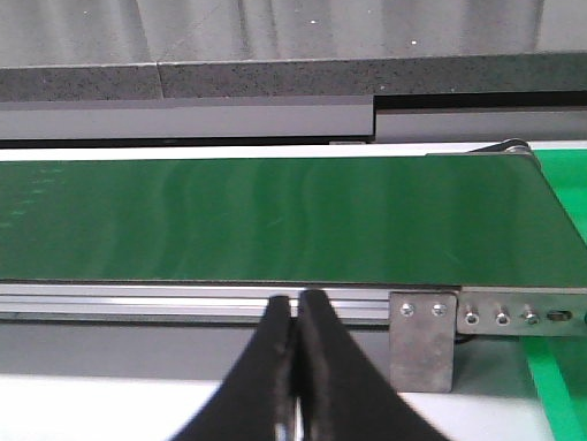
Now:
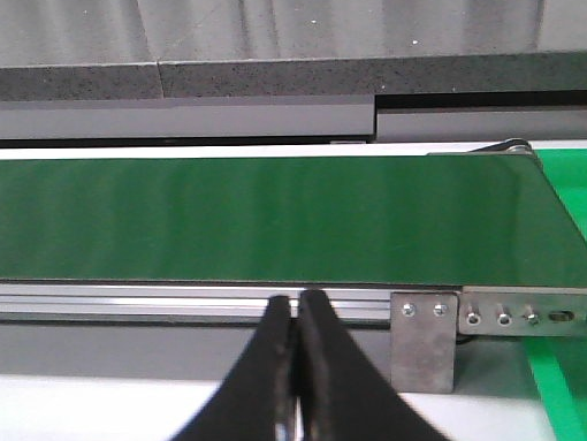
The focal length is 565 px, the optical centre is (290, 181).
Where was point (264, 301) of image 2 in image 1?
[264, 300]
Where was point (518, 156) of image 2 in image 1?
[517, 156]
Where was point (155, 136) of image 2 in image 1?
[155, 136]
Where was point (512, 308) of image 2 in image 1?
[511, 307]
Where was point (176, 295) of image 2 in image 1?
[176, 295]
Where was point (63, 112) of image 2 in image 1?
[64, 112]
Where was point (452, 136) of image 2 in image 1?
[452, 136]
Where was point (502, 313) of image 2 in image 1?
[500, 313]
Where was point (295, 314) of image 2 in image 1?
on the gripper
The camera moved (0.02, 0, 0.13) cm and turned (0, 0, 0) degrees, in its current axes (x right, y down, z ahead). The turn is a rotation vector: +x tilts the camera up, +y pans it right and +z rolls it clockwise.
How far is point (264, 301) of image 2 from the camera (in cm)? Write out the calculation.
Same point in image 1: (264, 300)
Lens distortion: small
Without the rotation = (264, 300) rotated by (0, 0, 0) degrees = (264, 300)
Parallax in y = 300 - 301 = -1 px, too small to triangulate
Estimated depth ≈ 29.9 cm
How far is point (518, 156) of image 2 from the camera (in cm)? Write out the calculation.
Same point in image 1: (517, 156)
Lens distortion: small
Without the rotation = (517, 156) rotated by (0, 0, 0) degrees = (517, 156)
Parallax in x = 517 - 518 = -1 px, too small to triangulate
Estimated depth ≈ 40.6 cm
